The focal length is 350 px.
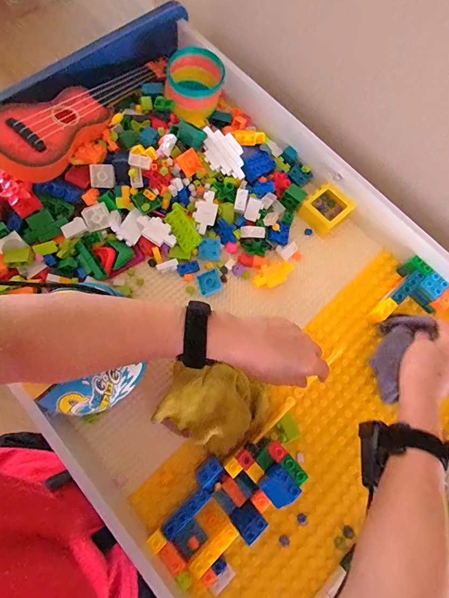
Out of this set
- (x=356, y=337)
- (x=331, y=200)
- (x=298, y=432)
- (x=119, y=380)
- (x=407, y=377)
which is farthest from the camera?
(x=331, y=200)

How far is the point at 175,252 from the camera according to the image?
516mm

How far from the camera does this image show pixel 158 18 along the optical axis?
0.544 meters

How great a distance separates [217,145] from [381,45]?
0.879m

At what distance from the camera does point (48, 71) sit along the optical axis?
0.497 metres

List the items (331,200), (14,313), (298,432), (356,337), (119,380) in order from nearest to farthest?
(14,313)
(119,380)
(298,432)
(356,337)
(331,200)

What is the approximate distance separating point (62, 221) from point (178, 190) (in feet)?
0.566

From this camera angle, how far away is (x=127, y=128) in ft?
1.679

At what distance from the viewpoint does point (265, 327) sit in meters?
0.350

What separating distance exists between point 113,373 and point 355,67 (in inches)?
46.78

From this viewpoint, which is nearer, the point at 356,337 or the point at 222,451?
the point at 222,451

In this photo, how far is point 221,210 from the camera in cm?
52.0

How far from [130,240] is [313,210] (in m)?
0.290

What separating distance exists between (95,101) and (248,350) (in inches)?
17.20

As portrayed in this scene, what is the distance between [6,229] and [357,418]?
531 millimetres

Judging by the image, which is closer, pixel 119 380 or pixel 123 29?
pixel 119 380

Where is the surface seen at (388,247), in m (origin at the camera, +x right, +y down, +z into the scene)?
(0.266, -0.085, 0.579)

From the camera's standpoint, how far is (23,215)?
451 millimetres

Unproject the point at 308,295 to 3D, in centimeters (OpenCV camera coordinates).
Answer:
(12.7, -0.7, 53.4)

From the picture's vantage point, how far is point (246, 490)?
427 mm

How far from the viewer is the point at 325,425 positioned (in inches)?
18.85

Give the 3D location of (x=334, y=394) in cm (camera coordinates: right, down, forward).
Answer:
(15.0, 13.0, 49.1)
